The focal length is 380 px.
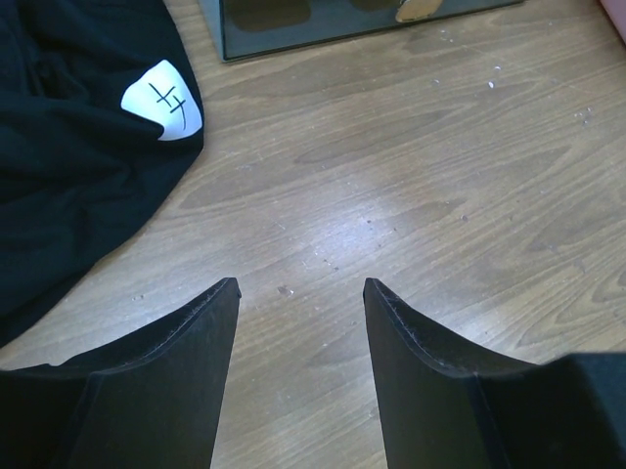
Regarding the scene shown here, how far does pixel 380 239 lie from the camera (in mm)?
311

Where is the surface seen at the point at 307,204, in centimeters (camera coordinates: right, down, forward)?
(-0.6, -2.7, 30.4)

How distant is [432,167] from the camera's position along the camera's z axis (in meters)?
0.334

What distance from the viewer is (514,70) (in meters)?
0.374

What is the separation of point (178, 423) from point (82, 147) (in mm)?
195

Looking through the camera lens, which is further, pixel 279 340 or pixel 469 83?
pixel 469 83

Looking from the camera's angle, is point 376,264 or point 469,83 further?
point 469,83

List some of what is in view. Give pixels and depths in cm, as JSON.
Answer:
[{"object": "white tag", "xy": [163, 101], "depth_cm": 23.7}]

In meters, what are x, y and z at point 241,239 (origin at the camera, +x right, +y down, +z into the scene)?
(-0.056, 0.001, 0.288)

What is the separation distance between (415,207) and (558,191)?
0.149 meters

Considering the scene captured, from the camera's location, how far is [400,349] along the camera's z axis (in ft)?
0.280

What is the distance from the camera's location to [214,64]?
0.311 m

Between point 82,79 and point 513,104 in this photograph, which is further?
point 513,104

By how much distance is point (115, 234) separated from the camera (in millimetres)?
257

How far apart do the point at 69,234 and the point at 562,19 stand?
0.504m

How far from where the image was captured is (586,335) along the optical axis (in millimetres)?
332

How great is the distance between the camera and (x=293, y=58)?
327 mm

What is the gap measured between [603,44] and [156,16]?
446 mm
